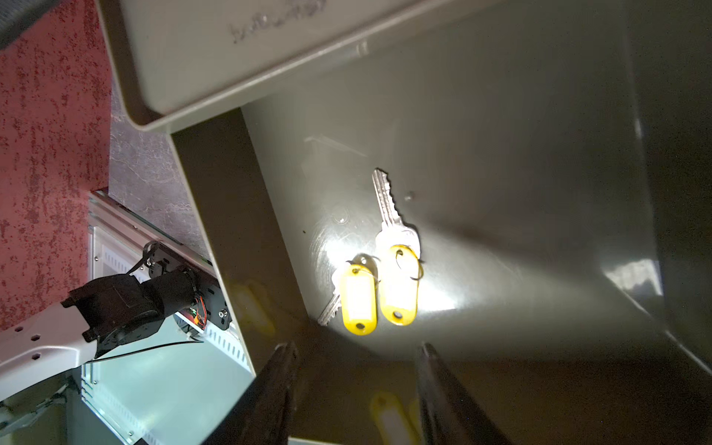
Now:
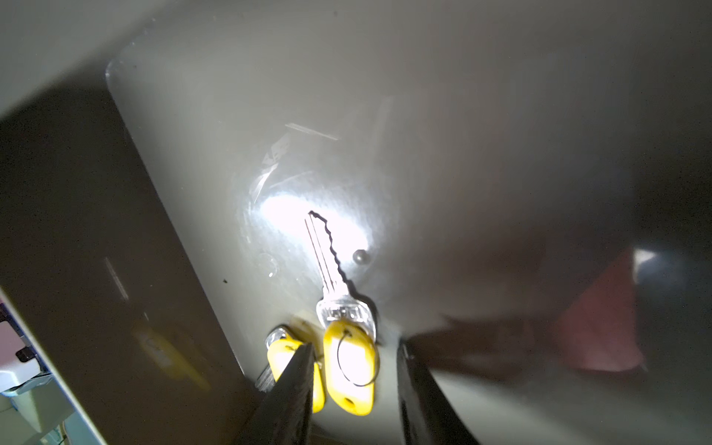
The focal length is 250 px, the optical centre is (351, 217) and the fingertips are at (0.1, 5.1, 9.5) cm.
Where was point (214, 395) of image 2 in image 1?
[281, 337]
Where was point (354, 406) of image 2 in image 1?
[400, 319]
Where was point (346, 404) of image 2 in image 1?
[394, 319]
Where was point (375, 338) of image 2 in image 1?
[419, 255]
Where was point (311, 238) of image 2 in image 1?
[376, 187]
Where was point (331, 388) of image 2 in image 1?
[383, 305]
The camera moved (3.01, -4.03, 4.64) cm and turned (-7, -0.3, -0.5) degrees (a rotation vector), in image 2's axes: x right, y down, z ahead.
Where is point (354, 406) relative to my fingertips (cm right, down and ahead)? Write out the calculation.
In image 1: (400, 319)
Lens distortion: small
Without the rotation = (400, 319) rotated by (7, 0.3, 0.5) degrees = (399, 285)
Parallax in y = 285 − 406 = -121 px
Pixels from centre = 285 − 217 = 68 px
Depth = (focal length × move down − pixels from centre × move ahead) ÷ parallax = (250 × (-4.03) − 68 × 4.64) ÷ (-121) = (-1007.5 − 315.52) ÷ (-121) = -1323.02 ÷ (-121) = 10.9 cm
Right of the camera ≈ 0.1 cm
Down from the camera ≈ 7.7 cm
Offset = (right, down, depth) − fingertips = (0.1, 7.7, 10.9) − (0.1, 5.1, 9.5) = (0.0, 2.6, 1.4) cm
Between the fingers? no
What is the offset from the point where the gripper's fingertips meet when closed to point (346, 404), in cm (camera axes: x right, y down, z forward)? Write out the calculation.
In image 1: (394, 319)
Lens distortion: small
Without the rotation = (394, 319) rotated by (7, 0.3, 0.5) degrees = (393, 285)
Parallax in y = 285 − 404 = -119 px
Pixels from centre = 285 − 217 = 68 px
Depth = (focal length × move down − pixels from centre × move ahead) ÷ parallax = (250 × (-4.03) − 68 × 4.64) ÷ (-119) = (-1007.5 − 315.52) ÷ (-119) = -1323.02 ÷ (-119) = 11.1 cm
Right of the camera ≈ -0.2 cm
Down from the camera ≈ 7.7 cm
Offset = (right, down, depth) − fingertips = (-0.2, 7.7, 11.1) − (0.1, 5.1, 9.5) = (-0.3, 2.6, 1.6) cm
Between the fingers? no
